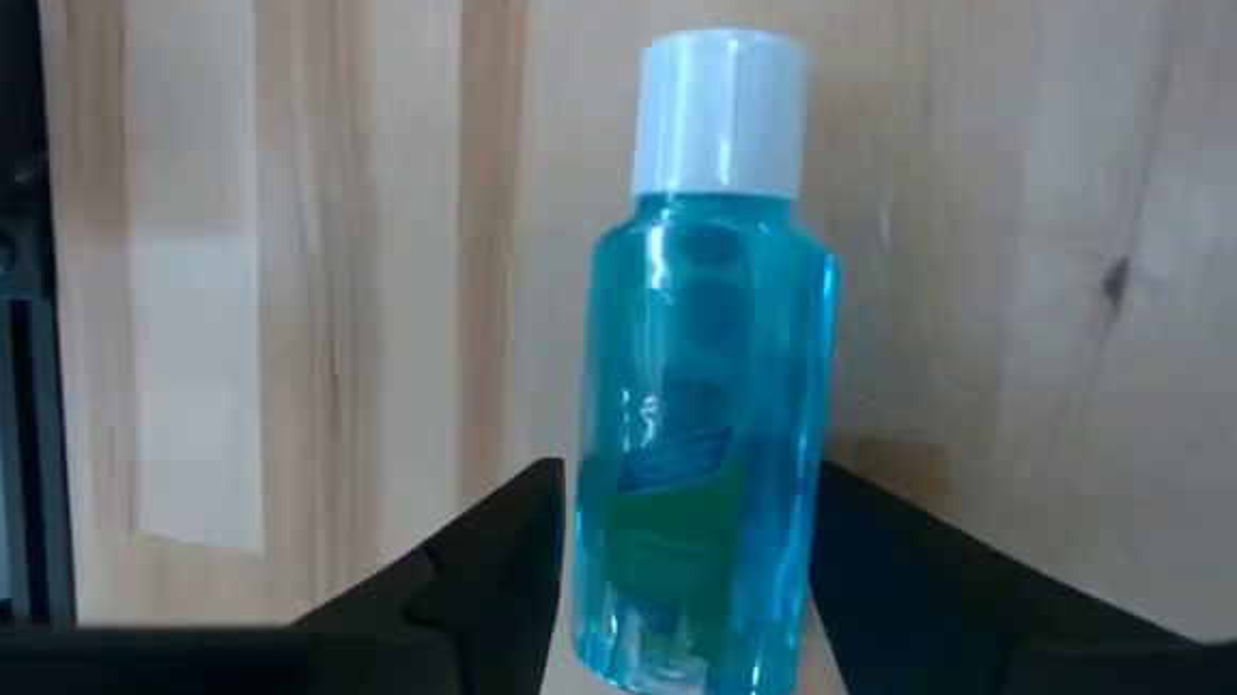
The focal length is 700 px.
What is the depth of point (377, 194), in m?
0.12
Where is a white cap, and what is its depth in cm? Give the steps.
Position in the image: (721, 117)
Opposite edges: (641, 112), (804, 114)
Size in pixels = sqrt((804 - 641)**2 + (114 - 112)**2) = 163 px
True size ~ 1.9 cm
Distance from the camera = focal length * true size / size in pixels = 700 * 1.9 / 163 = 8.2 cm
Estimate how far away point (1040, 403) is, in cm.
9.4
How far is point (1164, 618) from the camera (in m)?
0.09
